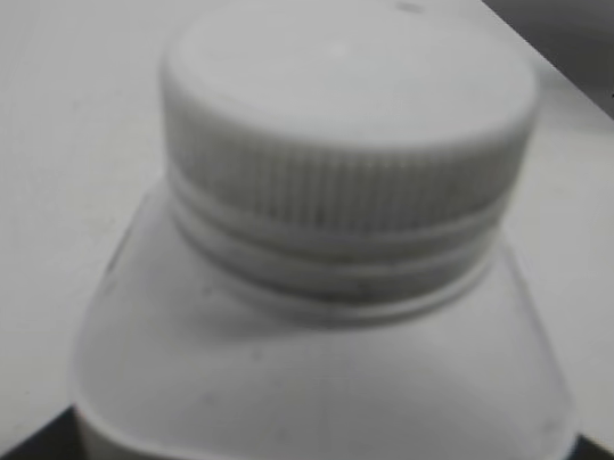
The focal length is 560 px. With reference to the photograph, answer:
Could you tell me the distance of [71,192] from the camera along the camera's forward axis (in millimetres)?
230

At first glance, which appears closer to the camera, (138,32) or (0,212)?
(0,212)

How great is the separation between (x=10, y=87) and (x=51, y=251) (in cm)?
15.0

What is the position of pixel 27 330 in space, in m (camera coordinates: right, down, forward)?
(-0.086, 0.031, 0.172)

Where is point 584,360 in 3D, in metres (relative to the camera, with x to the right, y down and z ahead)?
(0.087, 0.041, 0.184)

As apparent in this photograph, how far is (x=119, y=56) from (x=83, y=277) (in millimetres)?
208

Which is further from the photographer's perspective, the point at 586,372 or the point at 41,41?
the point at 41,41

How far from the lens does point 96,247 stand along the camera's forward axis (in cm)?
20.5

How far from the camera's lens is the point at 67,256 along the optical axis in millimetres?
200

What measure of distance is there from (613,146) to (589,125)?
2.3cm

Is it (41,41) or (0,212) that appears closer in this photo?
(0,212)

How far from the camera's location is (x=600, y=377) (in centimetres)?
18.0

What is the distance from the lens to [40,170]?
0.791 ft

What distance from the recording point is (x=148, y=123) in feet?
0.937

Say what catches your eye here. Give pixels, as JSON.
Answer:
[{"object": "ribbed cap", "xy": [348, 138]}]

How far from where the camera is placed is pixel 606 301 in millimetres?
209

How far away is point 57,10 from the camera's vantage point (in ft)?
1.315

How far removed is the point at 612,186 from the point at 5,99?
307 mm
